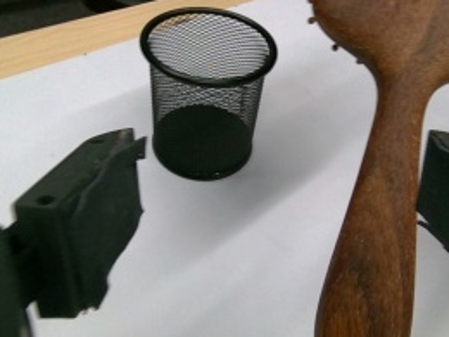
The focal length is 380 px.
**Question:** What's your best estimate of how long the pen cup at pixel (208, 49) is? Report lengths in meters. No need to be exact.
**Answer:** 0.13 m

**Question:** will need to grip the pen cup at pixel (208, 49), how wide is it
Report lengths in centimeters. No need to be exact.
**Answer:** 7 cm

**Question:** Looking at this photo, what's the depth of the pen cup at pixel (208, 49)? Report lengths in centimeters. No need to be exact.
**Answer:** 29 cm

